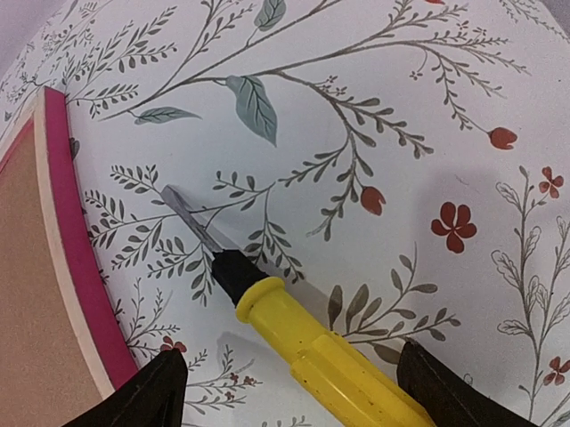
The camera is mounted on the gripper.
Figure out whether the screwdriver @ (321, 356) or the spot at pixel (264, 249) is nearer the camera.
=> The closer one is the screwdriver @ (321, 356).
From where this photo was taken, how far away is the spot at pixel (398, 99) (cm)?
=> It's 10.4 cm away.
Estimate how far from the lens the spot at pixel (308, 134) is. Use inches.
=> I'd estimate 4.4 in.
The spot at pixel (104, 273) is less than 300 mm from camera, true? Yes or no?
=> Yes
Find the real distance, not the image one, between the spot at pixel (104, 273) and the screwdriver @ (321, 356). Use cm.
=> Close to 12.0 cm.
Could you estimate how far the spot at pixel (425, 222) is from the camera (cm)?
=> It's about 9.8 cm away.
